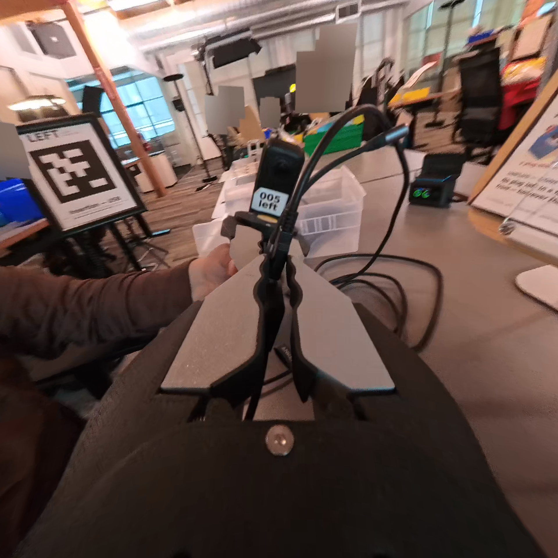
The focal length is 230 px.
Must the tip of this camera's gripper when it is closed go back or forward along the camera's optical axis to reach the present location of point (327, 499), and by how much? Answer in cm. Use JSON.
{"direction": "back", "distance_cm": 11.1}

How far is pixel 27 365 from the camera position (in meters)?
0.444

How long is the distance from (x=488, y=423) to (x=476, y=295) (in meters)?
0.156

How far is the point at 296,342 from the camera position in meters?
0.078

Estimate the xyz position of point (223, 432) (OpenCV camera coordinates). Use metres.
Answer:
(-0.012, 0.033, 0.051)

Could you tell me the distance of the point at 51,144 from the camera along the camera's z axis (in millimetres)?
653

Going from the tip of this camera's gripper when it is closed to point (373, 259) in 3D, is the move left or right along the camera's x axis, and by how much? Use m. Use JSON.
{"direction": "right", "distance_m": 0.151}

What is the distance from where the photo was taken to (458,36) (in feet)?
15.543

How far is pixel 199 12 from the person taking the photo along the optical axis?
469.6 centimetres

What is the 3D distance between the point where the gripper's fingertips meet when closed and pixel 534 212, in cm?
24.7

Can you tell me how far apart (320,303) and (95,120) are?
95.4 cm

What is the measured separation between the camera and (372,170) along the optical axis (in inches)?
31.04

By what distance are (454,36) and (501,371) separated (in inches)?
296.95

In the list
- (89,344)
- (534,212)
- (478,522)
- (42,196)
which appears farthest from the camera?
(42,196)

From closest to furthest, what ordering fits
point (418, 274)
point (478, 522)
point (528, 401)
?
point (478, 522)
point (528, 401)
point (418, 274)

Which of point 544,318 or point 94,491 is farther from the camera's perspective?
point 544,318

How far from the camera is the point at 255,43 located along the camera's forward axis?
135.3cm

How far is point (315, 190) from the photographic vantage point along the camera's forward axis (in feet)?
1.773

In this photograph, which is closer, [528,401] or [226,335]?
[226,335]

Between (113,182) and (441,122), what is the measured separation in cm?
649.0

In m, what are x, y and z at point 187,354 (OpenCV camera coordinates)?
(-0.028, 0.024, 0.073)

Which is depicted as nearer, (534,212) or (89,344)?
(534,212)

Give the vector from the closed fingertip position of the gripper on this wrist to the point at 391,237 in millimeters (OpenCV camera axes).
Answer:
(207, -63, 278)

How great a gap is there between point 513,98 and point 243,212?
269.7 centimetres

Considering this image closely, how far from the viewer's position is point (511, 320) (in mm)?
247

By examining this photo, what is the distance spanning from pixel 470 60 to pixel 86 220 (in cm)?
282.5

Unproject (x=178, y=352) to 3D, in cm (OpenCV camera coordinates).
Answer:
(-3.2, 2.3, 7.3)
